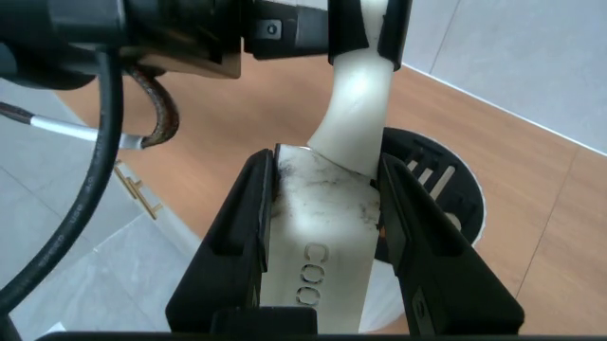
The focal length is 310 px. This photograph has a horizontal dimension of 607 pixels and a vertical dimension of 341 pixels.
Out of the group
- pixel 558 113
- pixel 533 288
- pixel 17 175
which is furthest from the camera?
pixel 17 175

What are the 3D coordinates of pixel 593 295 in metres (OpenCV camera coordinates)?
(0.356, 0.155, 0.376)

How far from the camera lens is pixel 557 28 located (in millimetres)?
475

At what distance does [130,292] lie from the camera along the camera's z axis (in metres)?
1.12

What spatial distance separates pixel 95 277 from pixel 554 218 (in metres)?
1.40

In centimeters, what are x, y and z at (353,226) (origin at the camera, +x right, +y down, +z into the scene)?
(2.1, 2.4, 12.6)

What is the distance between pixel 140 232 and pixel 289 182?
1325 mm

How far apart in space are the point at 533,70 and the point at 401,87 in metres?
0.23

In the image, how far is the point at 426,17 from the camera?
59.4 cm

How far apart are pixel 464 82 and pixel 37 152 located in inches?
43.48

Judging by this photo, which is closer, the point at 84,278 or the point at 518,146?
the point at 518,146

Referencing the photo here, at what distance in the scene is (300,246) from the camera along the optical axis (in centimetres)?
12.6

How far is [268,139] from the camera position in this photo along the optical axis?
531 millimetres

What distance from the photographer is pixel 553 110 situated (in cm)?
54.3

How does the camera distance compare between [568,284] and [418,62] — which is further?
[418,62]

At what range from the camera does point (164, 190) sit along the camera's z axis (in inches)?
17.93

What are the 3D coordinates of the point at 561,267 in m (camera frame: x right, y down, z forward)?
(0.335, 0.129, 0.398)

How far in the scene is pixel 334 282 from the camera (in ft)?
0.42

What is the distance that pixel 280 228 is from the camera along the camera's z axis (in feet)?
0.42

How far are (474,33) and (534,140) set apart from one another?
0.728ft

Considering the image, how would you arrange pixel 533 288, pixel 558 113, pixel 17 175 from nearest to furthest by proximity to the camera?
pixel 533 288 → pixel 558 113 → pixel 17 175

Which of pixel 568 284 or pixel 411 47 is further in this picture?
pixel 411 47

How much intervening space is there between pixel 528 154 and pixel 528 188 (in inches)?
3.12
